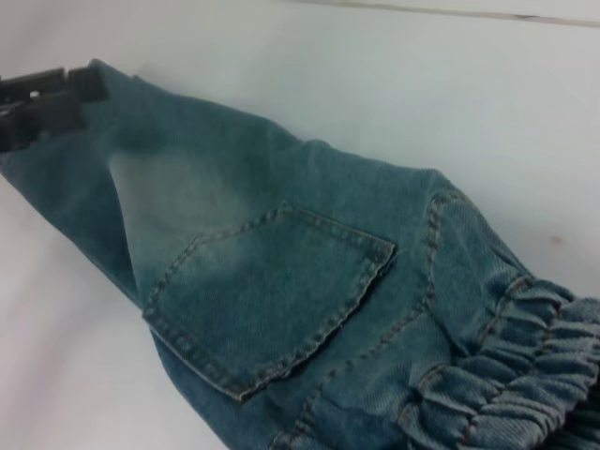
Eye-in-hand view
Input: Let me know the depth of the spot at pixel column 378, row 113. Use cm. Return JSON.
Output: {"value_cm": 39.0}
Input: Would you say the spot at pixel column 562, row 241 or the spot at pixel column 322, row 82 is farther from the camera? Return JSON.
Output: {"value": "spot at pixel column 322, row 82"}
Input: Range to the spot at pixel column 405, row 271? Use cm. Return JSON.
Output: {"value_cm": 30.7}
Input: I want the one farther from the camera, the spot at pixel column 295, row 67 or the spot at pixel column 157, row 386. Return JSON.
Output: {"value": "spot at pixel column 295, row 67"}
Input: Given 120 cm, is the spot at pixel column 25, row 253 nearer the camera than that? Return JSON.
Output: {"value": true}
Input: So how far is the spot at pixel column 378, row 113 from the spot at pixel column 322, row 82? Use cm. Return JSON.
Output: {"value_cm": 6.2}
